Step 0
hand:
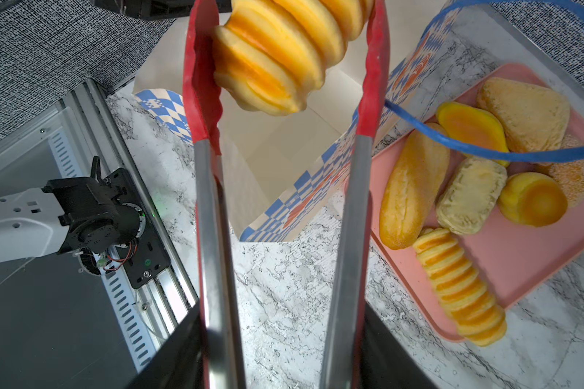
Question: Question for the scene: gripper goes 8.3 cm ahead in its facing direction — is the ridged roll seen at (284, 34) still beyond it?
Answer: no

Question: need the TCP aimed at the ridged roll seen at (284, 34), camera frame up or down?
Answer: up

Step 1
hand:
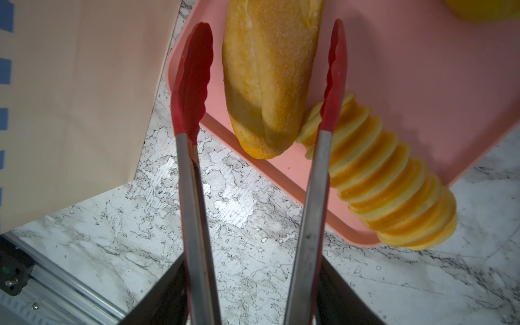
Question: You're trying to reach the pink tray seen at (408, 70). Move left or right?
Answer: right

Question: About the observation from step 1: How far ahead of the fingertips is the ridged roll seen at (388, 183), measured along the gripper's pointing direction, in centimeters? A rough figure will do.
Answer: 5

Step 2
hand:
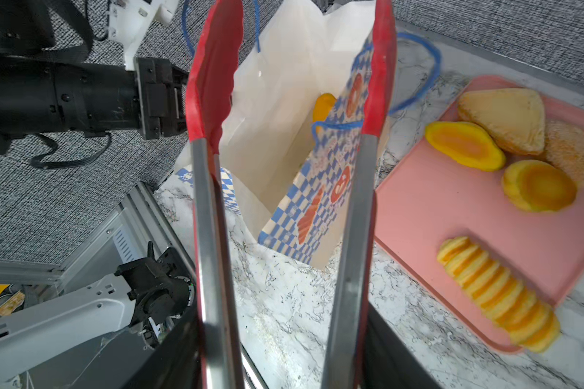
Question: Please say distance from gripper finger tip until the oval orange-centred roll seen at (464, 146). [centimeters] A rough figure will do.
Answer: 45

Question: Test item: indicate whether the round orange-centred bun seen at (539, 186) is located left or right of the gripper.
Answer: right

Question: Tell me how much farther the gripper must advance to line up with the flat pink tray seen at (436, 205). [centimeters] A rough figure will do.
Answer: 29

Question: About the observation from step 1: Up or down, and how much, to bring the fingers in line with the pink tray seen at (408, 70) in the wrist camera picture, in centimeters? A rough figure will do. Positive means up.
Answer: +8

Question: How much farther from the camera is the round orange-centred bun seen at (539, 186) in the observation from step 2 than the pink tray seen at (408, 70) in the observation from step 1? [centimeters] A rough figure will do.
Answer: 19

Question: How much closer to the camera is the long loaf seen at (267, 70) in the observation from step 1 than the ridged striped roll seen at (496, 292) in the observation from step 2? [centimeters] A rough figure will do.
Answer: 21

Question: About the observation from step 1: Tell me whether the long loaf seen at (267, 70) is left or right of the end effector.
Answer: right

